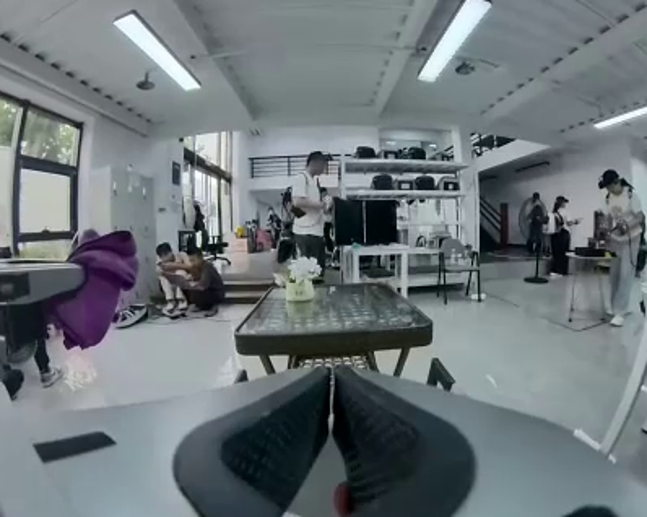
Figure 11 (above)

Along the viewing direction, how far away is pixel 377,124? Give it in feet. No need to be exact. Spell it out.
Twelve feet

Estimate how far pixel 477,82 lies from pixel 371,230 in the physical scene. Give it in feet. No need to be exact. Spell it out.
Eight feet

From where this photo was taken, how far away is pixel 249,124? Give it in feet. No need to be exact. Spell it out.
Twelve feet

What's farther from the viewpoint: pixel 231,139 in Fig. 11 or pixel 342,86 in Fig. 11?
Pixel 231,139 in Fig. 11

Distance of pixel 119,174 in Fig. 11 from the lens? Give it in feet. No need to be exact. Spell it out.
Nine feet

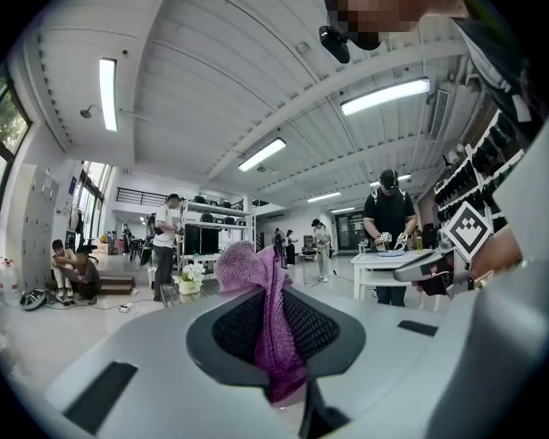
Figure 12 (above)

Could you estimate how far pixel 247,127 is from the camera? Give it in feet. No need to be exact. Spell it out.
Seven feet

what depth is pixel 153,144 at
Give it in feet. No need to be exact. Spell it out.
Six feet

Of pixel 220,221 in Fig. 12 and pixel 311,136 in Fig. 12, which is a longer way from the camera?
Pixel 220,221 in Fig. 12

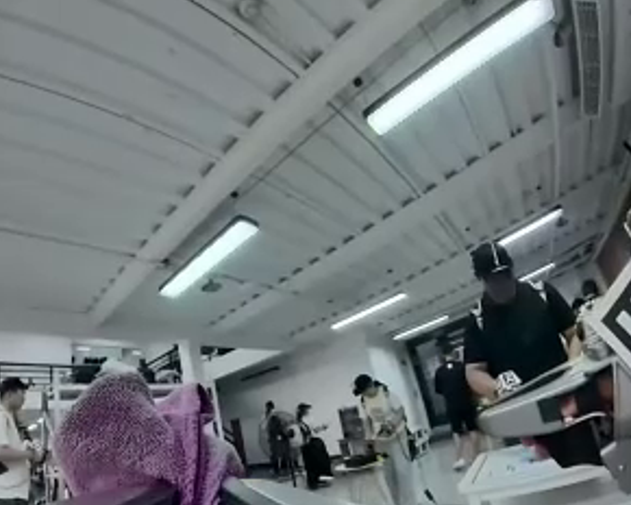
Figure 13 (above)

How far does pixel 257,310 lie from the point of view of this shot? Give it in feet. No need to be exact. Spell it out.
Fourteen feet

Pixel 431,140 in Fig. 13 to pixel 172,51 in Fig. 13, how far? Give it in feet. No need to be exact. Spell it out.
Seven feet

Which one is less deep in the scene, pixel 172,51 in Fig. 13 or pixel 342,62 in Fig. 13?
Pixel 172,51 in Fig. 13

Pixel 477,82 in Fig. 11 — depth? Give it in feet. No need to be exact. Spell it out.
Eight feet

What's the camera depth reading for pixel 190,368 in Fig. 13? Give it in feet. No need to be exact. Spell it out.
Thirteen feet

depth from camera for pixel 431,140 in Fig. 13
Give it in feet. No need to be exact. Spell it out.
Nine feet

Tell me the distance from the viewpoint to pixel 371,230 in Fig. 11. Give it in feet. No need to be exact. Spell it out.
Eight feet

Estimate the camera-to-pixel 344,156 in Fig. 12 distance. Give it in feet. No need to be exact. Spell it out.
Nine feet

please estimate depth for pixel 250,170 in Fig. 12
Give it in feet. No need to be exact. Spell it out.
Twelve feet

